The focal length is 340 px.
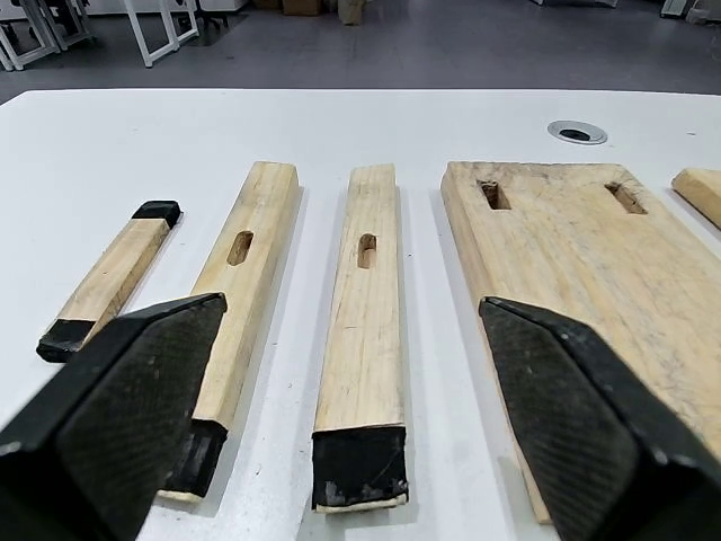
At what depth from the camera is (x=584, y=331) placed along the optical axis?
2.64 inches

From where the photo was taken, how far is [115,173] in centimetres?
29.5

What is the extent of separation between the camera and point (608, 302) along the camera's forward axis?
166 mm

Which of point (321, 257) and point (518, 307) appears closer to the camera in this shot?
point (518, 307)

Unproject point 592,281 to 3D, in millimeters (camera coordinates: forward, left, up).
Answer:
(176, -118, 4)

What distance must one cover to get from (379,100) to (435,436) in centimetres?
39.2

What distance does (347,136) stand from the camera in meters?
0.346

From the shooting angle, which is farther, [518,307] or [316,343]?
[316,343]

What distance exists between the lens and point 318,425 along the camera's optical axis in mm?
125

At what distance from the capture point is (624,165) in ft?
1.035

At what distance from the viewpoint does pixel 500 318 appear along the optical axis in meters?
0.085

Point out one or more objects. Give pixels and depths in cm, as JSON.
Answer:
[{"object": "inner leg", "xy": [363, 326], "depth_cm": 15.7}]

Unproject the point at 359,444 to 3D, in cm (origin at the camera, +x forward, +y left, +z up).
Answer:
(12.0, 0.1, -5.5)

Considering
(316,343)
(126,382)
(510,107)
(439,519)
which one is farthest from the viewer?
(510,107)

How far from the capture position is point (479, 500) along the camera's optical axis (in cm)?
13.1

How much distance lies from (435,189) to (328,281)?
0.437 ft

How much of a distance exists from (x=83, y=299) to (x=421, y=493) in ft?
0.601

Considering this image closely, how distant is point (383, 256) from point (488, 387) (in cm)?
8.6
